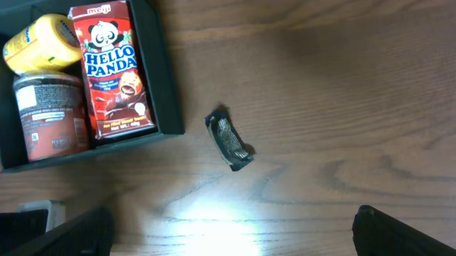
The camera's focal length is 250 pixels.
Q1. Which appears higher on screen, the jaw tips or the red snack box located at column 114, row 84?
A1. the red snack box located at column 114, row 84

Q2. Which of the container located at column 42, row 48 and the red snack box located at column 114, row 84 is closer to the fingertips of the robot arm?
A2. the red snack box

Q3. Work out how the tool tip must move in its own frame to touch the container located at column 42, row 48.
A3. left: 22.3 cm, up: 4.5 cm and forward: 22.7 cm

